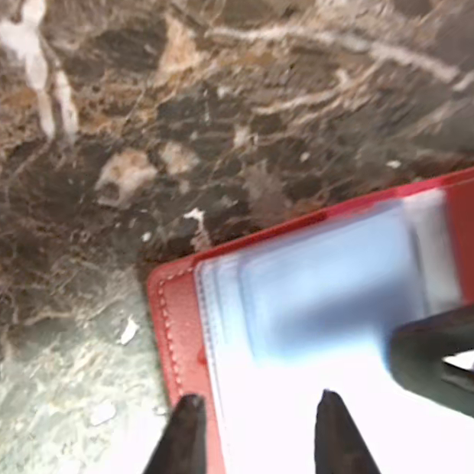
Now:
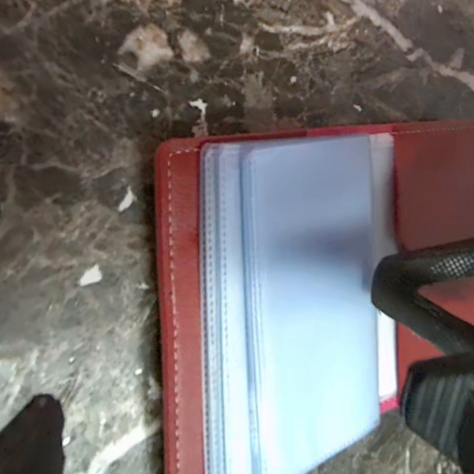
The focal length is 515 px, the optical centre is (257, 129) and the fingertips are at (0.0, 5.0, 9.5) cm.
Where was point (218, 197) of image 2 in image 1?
[221, 314]
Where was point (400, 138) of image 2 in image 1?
[453, 191]
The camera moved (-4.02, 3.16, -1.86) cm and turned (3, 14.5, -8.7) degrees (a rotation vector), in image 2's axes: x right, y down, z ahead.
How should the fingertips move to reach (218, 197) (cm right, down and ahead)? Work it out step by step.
In image 1: (221, 314)
Lens distortion: small
With the camera's turn undone = (221, 314) rotated by (-3, -14.5, 8.7) degrees = (50, 339)
Disparity in x = 50 - 218 = -168 px
Pixels from centre = 50 - 257 = -207 px
Depth = (focal length * move right - pixels from centre * move ahead) / disparity = (515 * (-4.02) - (-207) * (-1.86)) / (-168) = (-2070.3 - 385.02) / (-168) = -2455.32 / (-168) = 14.6 cm
Right of the camera = (x - centre x) * depth / focal length = (218 - 257) * 14.6 / 515 = -1.1 cm
Down from the camera = (y - centre y) * depth / focal length = (197 - 129) * 14.6 / 515 = 1.9 cm
Offset = (right, down, depth) - fingertips = (-1.1, 1.9, 14.6) - (0.0, 5.0, 9.5) = (-1.1, -3.1, 5.1) cm
Between the fingers? no
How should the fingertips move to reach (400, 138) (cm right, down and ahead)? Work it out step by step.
In image 1: (453, 191)
Lens distortion: small
With the camera's turn undone = (453, 191) rotated by (-3, -14.5, 8.7) degrees = (303, 232)
Disparity in x = 303 - 400 = -97 px
Pixels from centre = 303 - 257 = 46 px
Depth = (focal length * move right - pixels from centre * move ahead) / disparity = (515 * (-4.02) - 46 * (-1.86)) / (-97) = (-2070.3 - (-85.56)) / (-97) = -1984.74 / (-97) = 20.5 cm
Right of the camera = (x - centre x) * depth / focal length = (400 - 257) * 20.5 / 515 = 5.7 cm
Down from the camera = (y - centre y) * depth / focal length = (138 - 129) * 20.5 / 515 = 0.4 cm
Offset = (right, down, depth) - fingertips = (5.7, 0.4, 20.5) - (0.0, 5.0, 9.5) = (5.7, -4.6, 11.0) cm
Between the fingers? no
